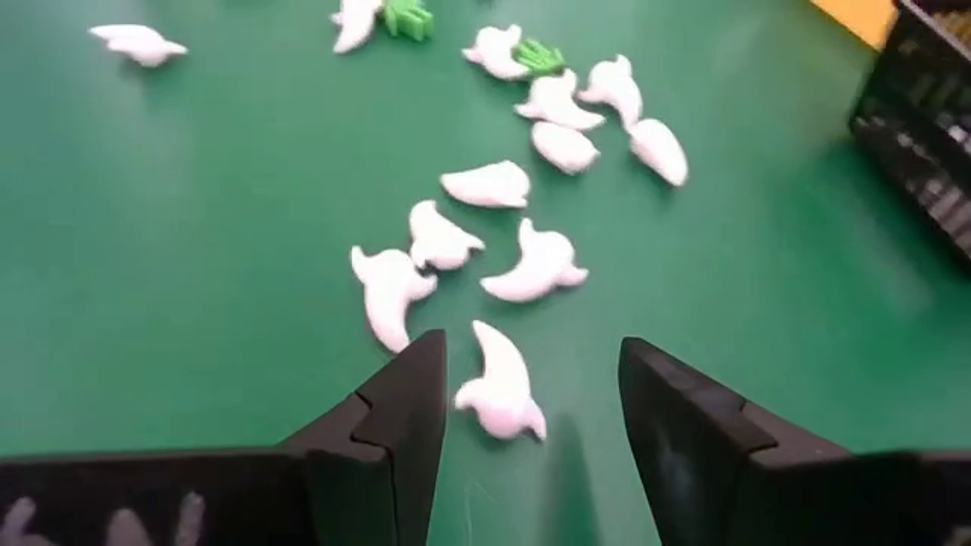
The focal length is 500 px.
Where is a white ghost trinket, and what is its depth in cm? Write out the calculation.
Pixel: (501, 385)
Edges: (495, 437), (517, 348)
Size in pixels = sqrt((517 - 495)^2 + (437 - 348)^2) = 92 px
Real size: about 2.6 cm
Distance = focal length * real size / size in pixels = 500 * 2.6 / 92 = 14.1 cm
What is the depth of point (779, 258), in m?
0.17
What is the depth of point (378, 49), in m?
0.22
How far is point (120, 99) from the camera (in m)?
0.19
